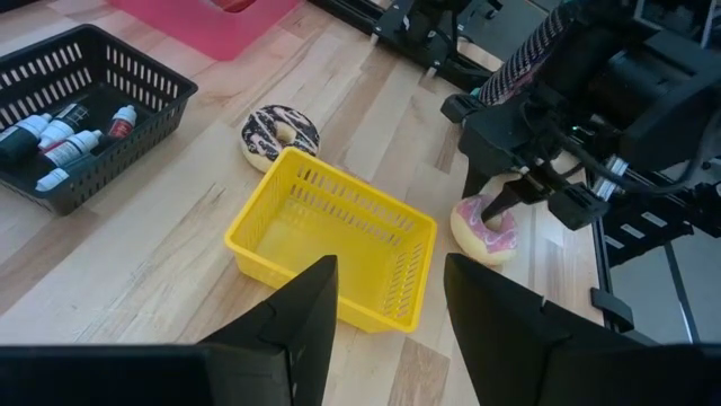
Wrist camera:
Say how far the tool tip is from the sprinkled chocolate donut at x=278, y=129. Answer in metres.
About 0.301 m straight-line.
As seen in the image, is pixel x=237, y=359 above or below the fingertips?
In the image, pixel x=237, y=359 is below the fingertips.
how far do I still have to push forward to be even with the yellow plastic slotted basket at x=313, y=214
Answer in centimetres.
The yellow plastic slotted basket at x=313, y=214 is 23.8 cm ahead.
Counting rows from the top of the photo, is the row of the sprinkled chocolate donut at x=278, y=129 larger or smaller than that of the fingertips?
The row number is smaller for the sprinkled chocolate donut at x=278, y=129.
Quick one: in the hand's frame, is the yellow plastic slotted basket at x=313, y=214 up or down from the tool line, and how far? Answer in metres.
The up/down offset of the yellow plastic slotted basket at x=313, y=214 from the tool axis, in the gripper frame, is 0.075 m down.
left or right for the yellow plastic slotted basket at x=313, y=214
It's left for the yellow plastic slotted basket at x=313, y=214.
